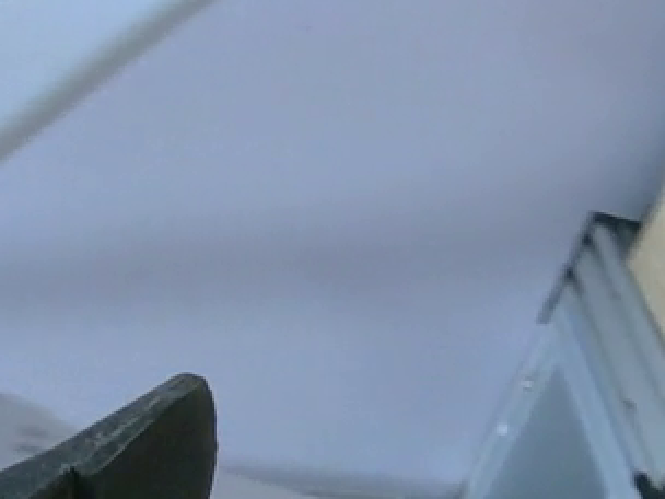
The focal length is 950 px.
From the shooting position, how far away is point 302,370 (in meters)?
0.669

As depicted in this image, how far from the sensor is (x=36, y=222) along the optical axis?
0.578 m

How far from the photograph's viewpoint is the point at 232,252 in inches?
23.71

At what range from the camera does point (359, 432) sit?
2.346 feet

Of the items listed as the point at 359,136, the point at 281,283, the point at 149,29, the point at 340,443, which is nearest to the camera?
the point at 149,29

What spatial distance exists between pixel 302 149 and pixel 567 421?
0.244 m

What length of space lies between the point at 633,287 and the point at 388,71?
7.64 inches

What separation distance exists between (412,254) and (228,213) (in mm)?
119

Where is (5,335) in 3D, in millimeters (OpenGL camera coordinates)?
(-200, -55, -627)

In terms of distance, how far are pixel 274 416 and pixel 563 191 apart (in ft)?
0.872

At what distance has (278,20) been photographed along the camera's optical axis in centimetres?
51.0

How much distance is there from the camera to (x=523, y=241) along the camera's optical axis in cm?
61.6

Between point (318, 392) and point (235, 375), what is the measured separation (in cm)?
6.1

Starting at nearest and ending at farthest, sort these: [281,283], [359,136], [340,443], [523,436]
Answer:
1. [359,136]
2. [281,283]
3. [523,436]
4. [340,443]

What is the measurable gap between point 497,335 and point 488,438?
0.104 meters

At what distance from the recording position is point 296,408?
69.2cm

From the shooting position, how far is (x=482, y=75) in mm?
536

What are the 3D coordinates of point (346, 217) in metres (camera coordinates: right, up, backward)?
(0.011, 0.019, -0.591)

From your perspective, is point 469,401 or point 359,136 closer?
point 359,136

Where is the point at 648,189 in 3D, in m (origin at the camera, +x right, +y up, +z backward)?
(0.204, 0.039, -0.592)

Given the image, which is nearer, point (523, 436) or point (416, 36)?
point (416, 36)

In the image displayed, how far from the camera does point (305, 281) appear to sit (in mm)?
620
